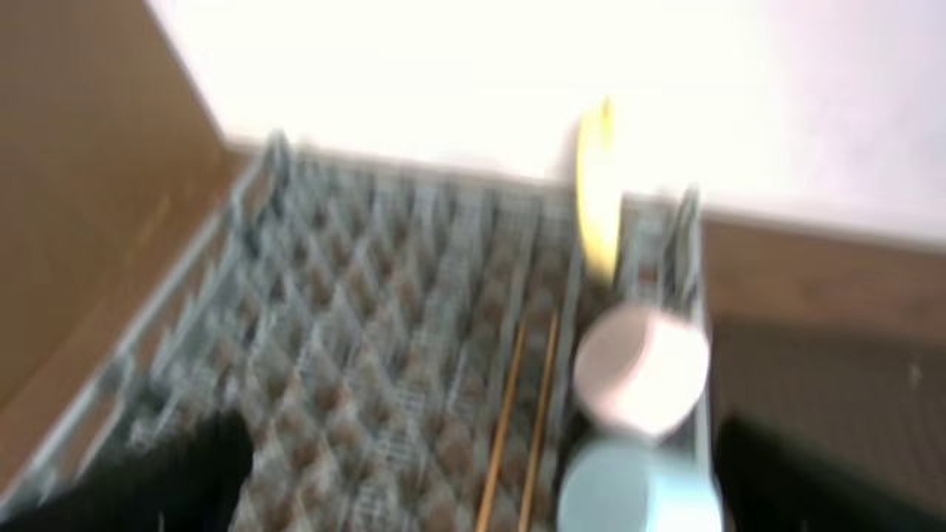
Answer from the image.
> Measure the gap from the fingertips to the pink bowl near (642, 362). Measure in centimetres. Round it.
Around 30 cm, I'd say.
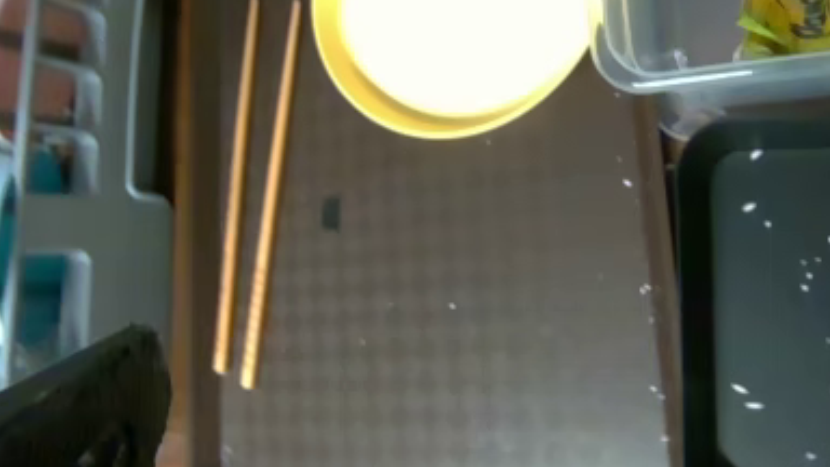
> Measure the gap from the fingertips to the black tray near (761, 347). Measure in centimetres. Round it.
Around 26 cm, I'd say.
